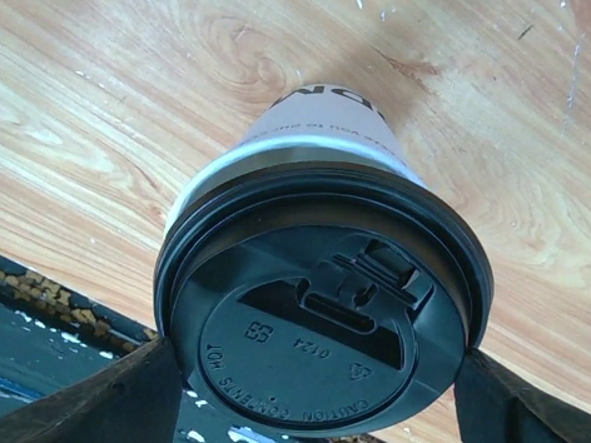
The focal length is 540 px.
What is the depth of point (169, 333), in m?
0.14
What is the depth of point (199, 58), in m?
0.23
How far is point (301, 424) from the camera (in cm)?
14.9
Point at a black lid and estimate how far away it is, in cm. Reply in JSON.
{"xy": [323, 287], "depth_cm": 12.7}
